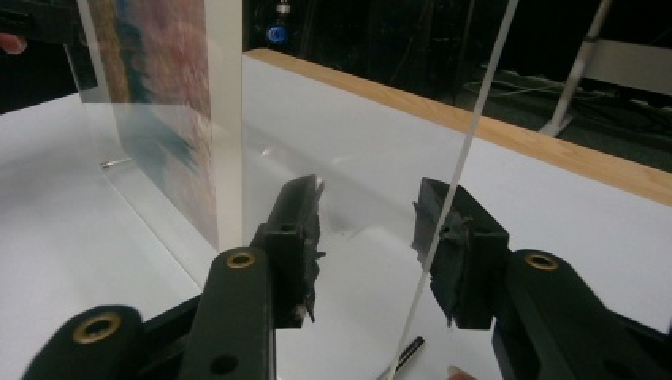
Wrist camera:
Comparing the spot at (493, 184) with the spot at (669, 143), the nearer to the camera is the spot at (493, 184).
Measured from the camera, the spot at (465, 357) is 7.6 inches away.
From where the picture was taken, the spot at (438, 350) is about 7.7 inches away.
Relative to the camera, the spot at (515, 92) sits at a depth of 72.4 inches.
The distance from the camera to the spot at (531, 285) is 2.5 inches.
